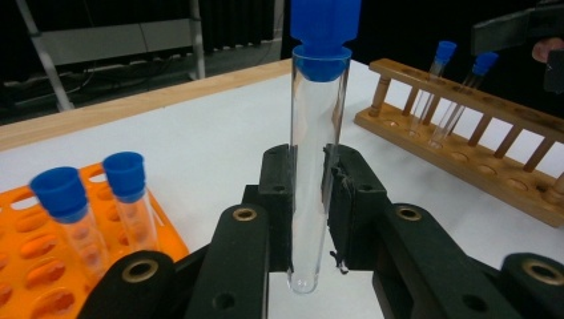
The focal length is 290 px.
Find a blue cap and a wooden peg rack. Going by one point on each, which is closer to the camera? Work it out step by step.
Blue cap: pixel (123, 164), depth ≈ 12.5 cm
Wooden peg rack: pixel (508, 178), depth ≈ 31.0 cm
Comparison: 12.5 < 31.0
Closer: blue cap
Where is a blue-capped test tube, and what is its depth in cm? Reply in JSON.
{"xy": [323, 20], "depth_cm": 5.7}
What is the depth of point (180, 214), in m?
0.25
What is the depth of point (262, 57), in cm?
233.0
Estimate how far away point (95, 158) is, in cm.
29.8
